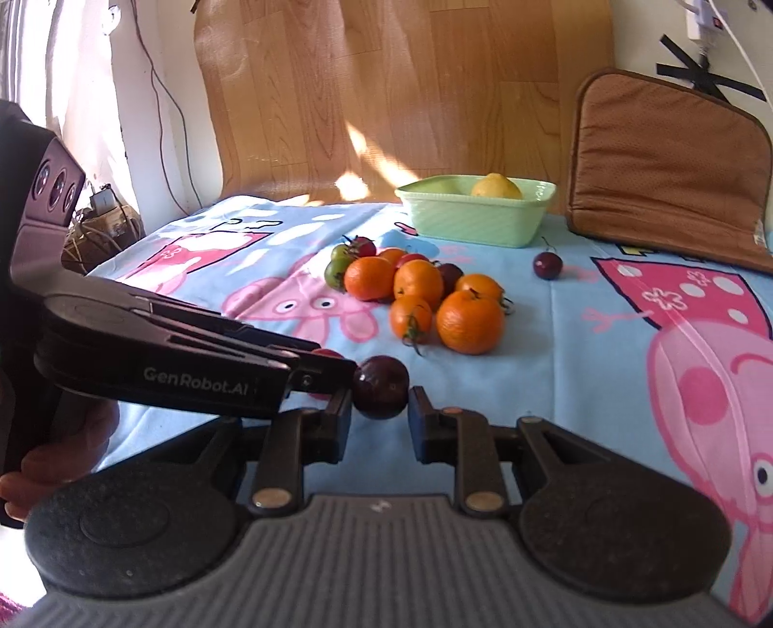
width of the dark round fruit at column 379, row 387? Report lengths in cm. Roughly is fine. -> 2 cm.
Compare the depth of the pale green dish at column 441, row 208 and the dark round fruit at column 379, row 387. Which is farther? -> The pale green dish.
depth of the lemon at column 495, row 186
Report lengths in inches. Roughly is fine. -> 15 in.
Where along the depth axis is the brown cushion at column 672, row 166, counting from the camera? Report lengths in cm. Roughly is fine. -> 36 cm.
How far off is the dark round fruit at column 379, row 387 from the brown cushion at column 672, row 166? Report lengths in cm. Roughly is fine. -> 54 cm.
